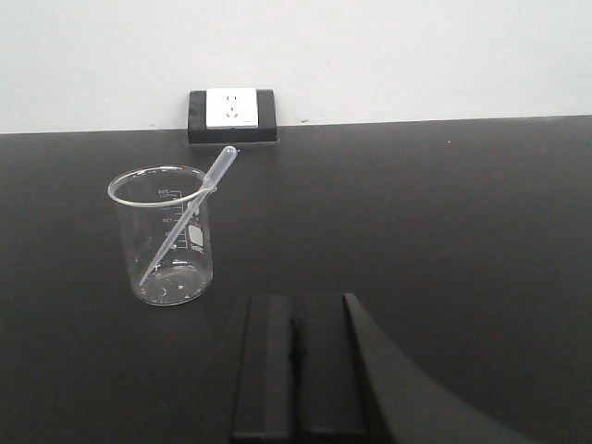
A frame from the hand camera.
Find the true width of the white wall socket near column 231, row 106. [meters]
0.086 meters
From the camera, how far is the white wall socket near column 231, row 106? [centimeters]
77.7 centimeters
